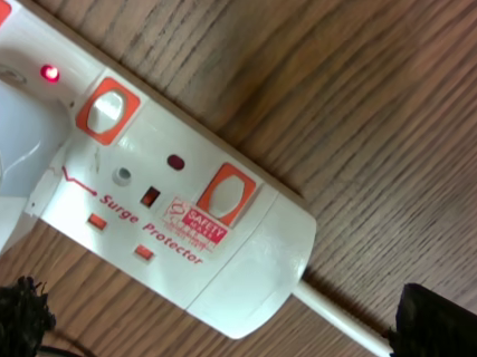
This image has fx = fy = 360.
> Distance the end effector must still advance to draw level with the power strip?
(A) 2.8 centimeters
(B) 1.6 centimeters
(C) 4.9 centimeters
(C)
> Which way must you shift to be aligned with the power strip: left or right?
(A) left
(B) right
(A)
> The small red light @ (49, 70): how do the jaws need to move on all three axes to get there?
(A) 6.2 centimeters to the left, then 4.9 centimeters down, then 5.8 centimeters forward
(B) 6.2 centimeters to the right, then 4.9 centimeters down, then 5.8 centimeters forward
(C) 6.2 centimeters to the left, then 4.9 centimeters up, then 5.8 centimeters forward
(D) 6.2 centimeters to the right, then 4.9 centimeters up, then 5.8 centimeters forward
(C)
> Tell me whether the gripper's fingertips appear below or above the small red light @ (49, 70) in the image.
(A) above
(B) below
(B)
